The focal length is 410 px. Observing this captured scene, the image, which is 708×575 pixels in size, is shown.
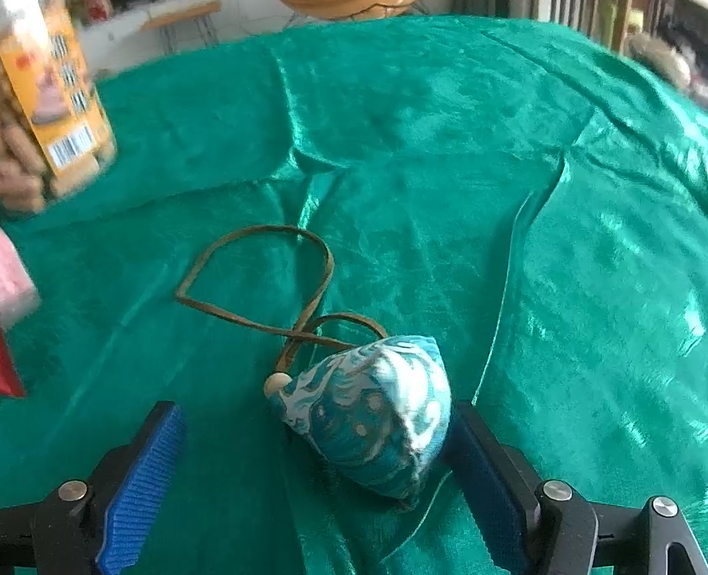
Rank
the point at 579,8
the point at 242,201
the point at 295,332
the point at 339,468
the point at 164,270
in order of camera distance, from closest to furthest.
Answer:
the point at 339,468, the point at 295,332, the point at 164,270, the point at 242,201, the point at 579,8

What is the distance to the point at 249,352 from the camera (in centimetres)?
14.4

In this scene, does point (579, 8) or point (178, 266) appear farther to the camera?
point (579, 8)

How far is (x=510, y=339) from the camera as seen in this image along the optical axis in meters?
0.143

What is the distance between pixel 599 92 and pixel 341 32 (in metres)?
0.293

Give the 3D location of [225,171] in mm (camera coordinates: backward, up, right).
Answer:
(-224, 68, -74)

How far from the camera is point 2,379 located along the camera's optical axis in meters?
0.123

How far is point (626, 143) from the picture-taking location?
9.41 inches

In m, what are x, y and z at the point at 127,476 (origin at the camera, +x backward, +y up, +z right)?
(-0.070, -0.040, -0.047)

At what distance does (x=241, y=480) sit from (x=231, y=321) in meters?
0.063

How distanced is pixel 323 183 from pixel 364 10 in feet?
5.855

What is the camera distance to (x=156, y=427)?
0.296ft

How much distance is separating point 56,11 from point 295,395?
0.931ft

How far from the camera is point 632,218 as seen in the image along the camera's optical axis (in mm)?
186

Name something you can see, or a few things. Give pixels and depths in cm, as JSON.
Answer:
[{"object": "snack jar", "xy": [29, 105], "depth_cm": 17.6}, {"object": "blue-and-white patterned pouch", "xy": [368, 417], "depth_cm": 9.1}]

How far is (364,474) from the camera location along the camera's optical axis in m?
0.095

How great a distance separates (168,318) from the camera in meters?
0.155

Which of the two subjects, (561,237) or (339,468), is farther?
(561,237)
